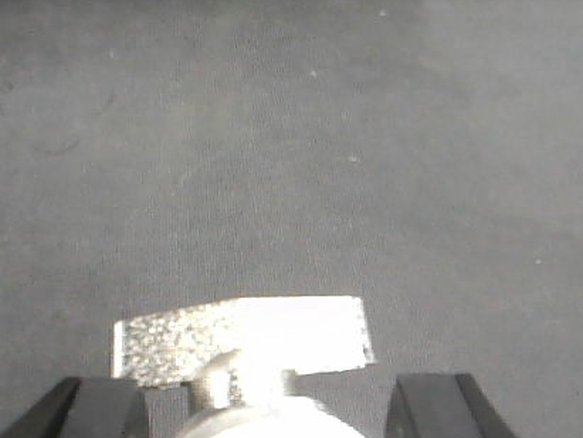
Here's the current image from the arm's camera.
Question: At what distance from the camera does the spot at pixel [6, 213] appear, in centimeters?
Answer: 56.5 centimeters.

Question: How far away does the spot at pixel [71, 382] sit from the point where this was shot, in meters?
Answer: 0.117 meters.

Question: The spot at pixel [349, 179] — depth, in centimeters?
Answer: 61.5 centimeters.

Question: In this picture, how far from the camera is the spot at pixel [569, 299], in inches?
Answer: 21.7 inches.

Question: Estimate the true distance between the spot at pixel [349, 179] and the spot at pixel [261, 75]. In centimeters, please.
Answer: 15.8 centimeters.

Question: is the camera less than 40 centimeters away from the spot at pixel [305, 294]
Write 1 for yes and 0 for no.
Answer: 0

